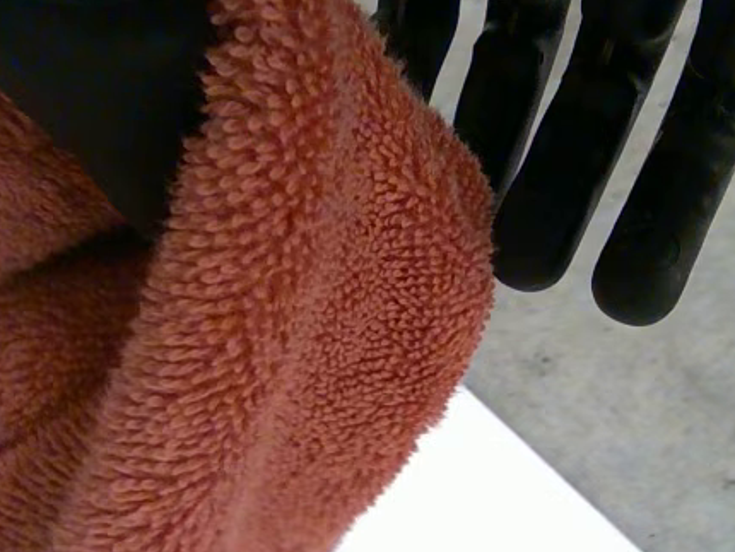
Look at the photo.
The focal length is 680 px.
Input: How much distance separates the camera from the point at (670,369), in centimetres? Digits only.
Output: 59.7
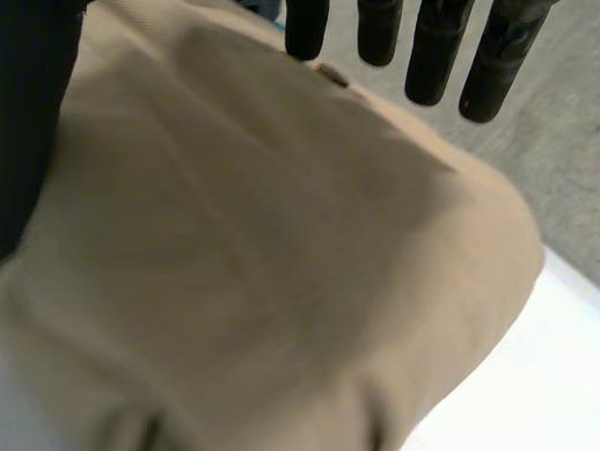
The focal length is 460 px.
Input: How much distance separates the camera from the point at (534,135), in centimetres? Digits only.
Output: 61.1
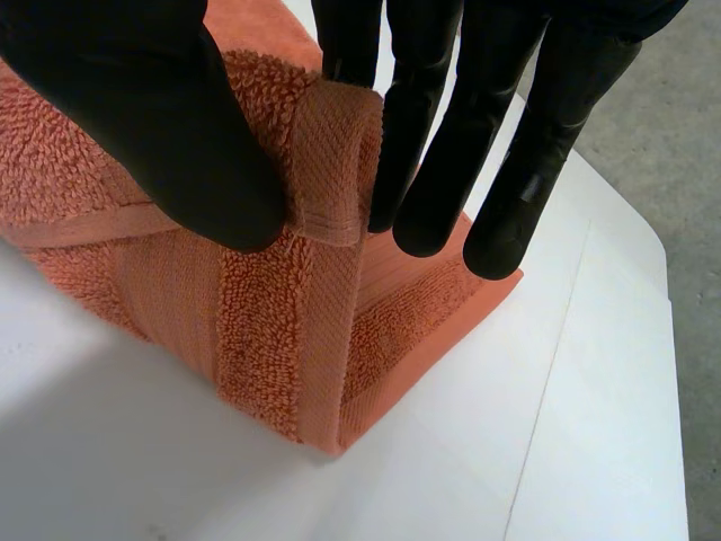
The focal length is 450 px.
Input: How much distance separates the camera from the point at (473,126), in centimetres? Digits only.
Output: 12.4
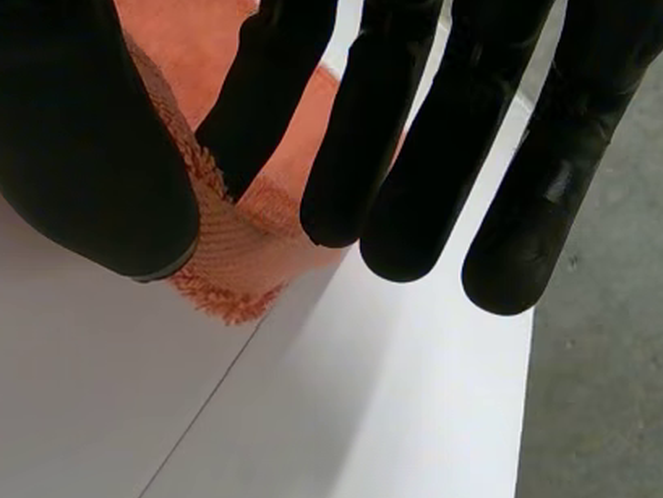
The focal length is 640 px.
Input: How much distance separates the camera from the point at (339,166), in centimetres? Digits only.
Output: 14.3
